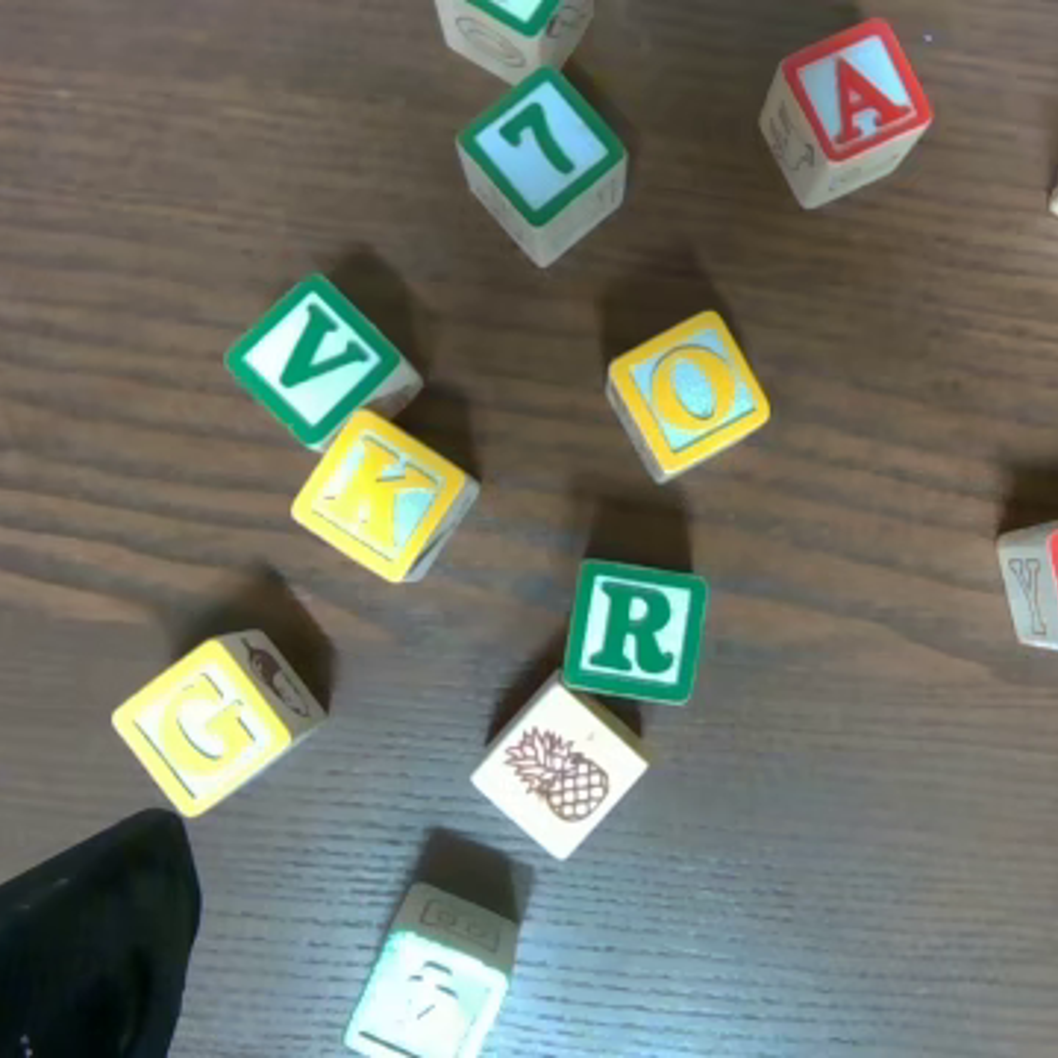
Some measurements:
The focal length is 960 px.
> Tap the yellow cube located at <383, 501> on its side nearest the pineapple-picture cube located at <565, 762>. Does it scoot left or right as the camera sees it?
left
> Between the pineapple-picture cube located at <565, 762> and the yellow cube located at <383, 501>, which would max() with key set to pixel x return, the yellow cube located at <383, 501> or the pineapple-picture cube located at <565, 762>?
the pineapple-picture cube
